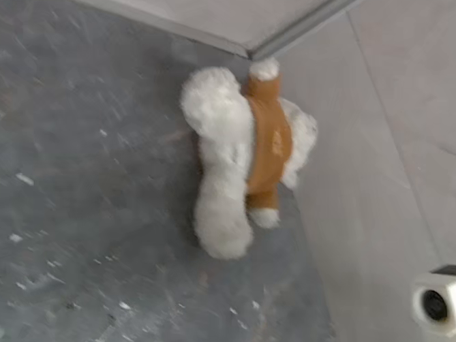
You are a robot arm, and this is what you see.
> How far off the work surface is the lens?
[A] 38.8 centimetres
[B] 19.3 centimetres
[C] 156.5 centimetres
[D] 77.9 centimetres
A
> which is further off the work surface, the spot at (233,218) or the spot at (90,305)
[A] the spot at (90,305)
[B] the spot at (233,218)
B
